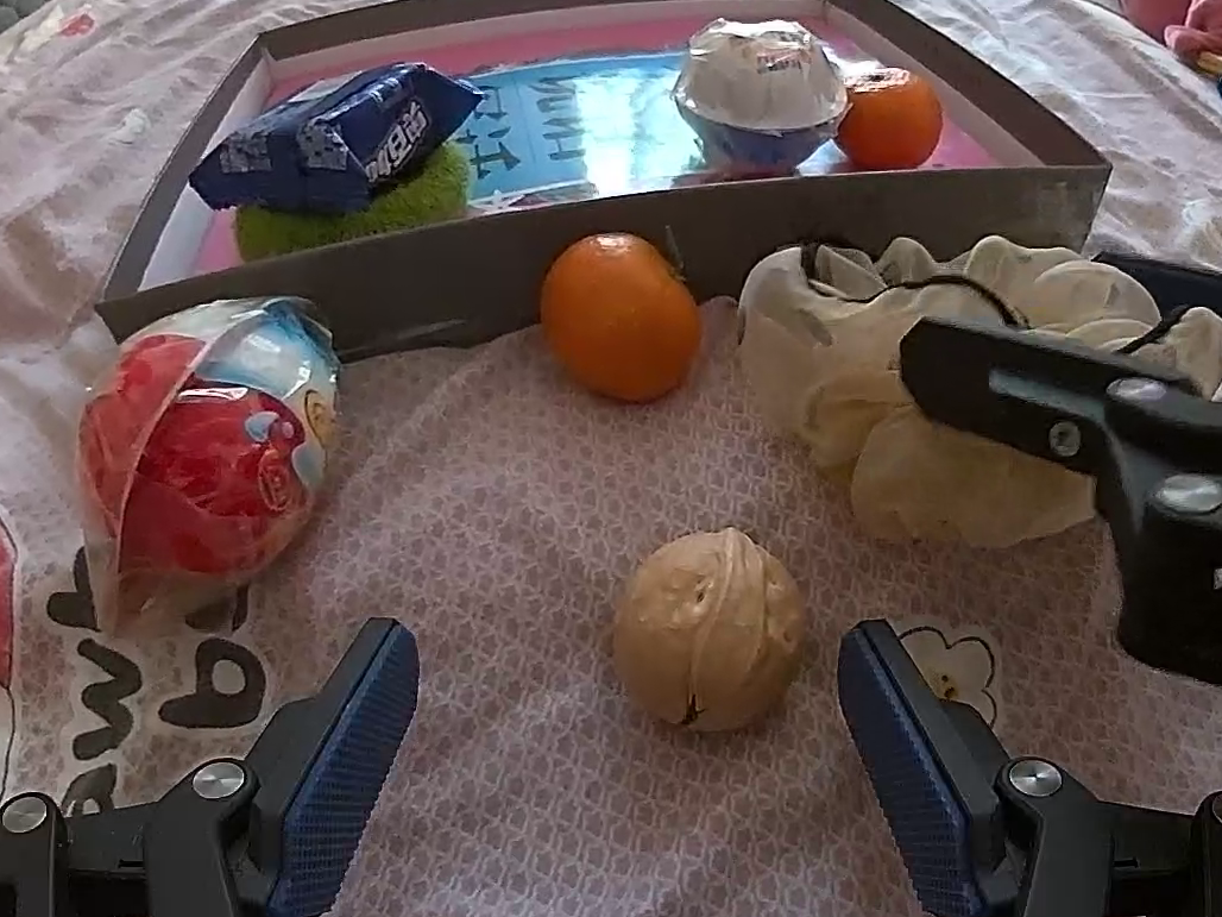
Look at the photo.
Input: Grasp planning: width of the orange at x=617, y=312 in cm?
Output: 3.2 cm
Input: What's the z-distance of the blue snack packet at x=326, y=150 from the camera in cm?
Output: 16.6 cm
